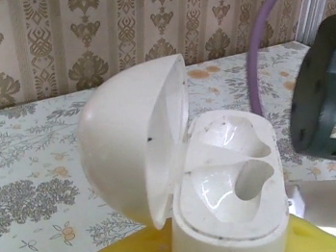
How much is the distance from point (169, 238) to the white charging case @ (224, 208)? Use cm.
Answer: 1.7 centimetres
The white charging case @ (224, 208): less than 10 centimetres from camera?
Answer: Yes.
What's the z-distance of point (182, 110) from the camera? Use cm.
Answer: Its depth is about 8.5 centimetres.
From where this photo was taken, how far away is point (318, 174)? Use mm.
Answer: It's roughly 463 millimetres from the lens.
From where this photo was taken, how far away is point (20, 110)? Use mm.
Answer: 574 millimetres or so.
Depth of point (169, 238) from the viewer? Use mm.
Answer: 78 millimetres, roughly.
